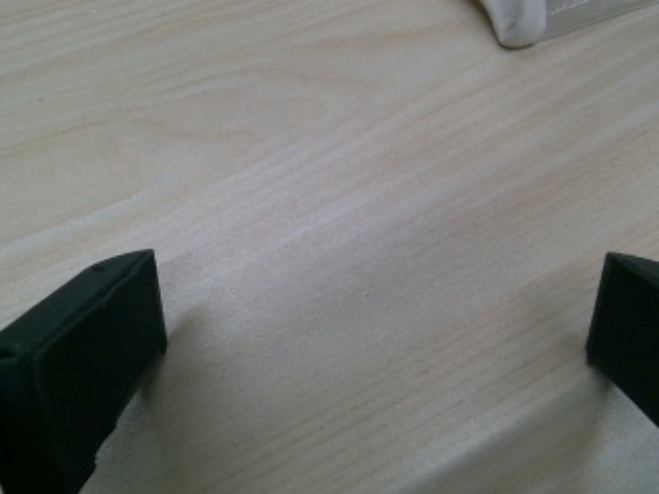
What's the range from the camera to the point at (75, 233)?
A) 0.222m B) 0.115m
B)
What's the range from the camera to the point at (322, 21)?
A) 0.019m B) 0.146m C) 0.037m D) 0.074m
B)
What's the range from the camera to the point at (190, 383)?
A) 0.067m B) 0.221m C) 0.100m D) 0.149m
C)
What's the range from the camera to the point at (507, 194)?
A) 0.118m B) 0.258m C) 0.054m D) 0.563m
A)
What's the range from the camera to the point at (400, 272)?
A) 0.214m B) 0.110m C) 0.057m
B)
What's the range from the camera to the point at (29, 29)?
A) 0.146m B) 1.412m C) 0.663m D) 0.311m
A)
